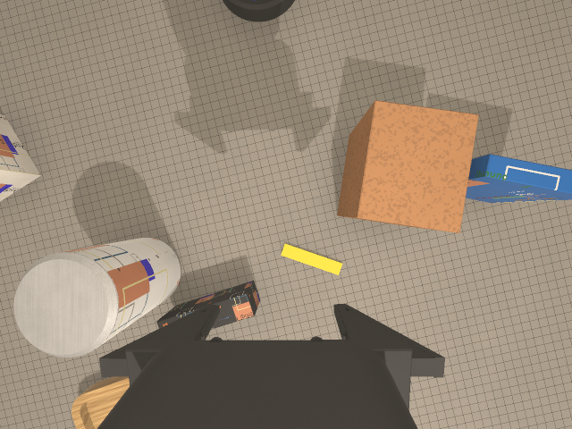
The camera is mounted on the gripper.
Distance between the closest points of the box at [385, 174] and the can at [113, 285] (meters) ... 0.178
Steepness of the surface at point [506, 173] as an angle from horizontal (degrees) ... 1
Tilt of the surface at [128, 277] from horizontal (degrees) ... 90
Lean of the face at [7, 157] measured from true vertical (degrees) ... 0
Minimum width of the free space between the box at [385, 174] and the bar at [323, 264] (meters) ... 0.046
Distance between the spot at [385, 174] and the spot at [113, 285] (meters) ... 0.208
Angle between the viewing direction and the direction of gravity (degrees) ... 2
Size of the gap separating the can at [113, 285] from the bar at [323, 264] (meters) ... 0.110
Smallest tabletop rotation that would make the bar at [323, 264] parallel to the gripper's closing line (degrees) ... 20
